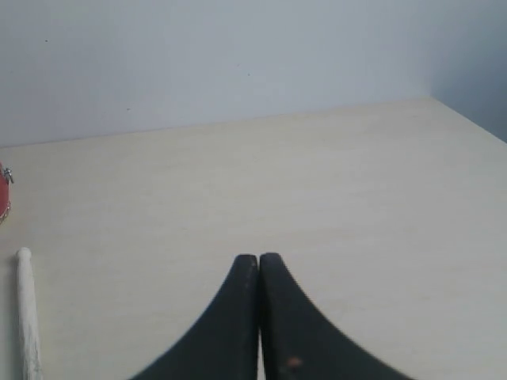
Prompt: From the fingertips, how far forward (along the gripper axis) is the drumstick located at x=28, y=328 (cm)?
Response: 17.0 cm forward.

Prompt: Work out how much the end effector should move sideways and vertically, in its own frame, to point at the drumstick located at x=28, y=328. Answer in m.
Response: 0.190 m to the left, then 0.167 m down.

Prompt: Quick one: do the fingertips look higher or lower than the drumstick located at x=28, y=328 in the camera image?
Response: Higher.

